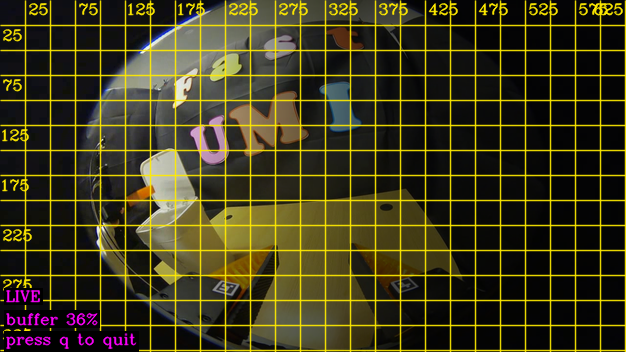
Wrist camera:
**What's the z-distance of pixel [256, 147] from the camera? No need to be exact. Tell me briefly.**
I'd estimate 80 cm.

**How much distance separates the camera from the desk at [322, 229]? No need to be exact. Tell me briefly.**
Maybe 57 cm.

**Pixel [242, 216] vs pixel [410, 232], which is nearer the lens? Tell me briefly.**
Pixel [410, 232] is nearer the lens.

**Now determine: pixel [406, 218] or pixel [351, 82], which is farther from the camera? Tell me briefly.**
The farther one is pixel [351, 82].

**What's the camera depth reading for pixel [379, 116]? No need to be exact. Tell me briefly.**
About 68 cm from the camera.

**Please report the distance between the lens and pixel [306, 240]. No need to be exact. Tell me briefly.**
The camera is 53 cm from pixel [306, 240].

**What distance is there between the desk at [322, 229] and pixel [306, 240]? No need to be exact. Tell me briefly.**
I get 8 cm.

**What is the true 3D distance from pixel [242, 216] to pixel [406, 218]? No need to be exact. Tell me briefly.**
Roughly 79 cm.

